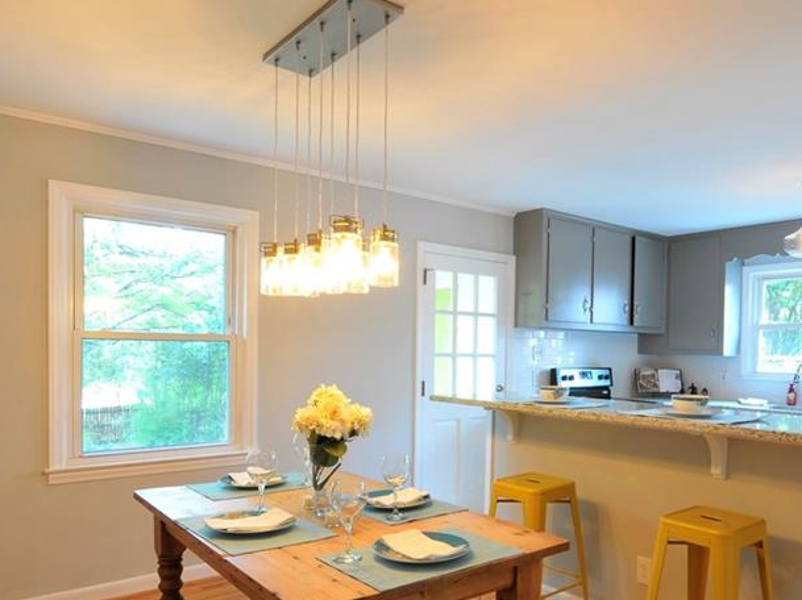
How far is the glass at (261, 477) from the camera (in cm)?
212.2
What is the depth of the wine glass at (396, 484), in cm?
205.7
